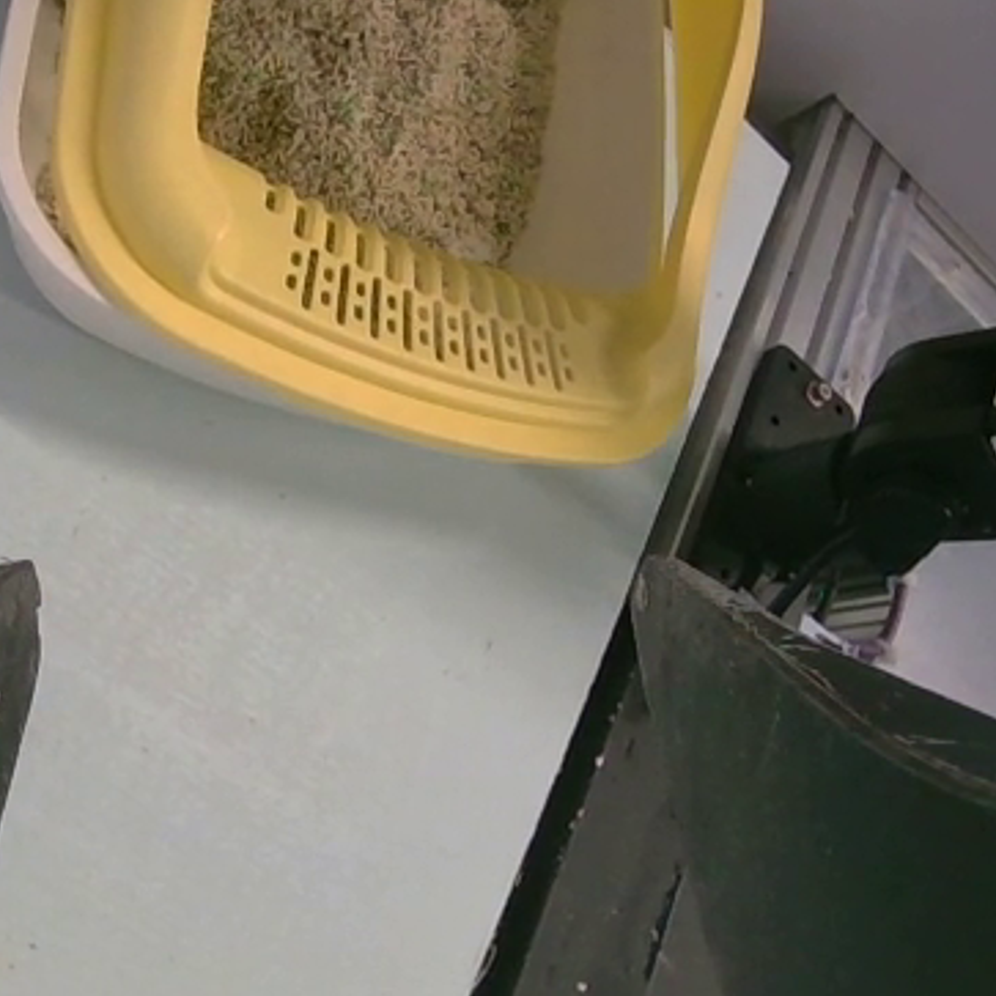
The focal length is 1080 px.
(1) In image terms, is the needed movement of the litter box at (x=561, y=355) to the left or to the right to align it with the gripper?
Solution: left
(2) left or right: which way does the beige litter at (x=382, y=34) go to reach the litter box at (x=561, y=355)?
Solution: right
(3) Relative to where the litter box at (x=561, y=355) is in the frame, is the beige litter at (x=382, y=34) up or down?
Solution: up
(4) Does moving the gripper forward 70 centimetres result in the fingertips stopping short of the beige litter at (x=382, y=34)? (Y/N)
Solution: N
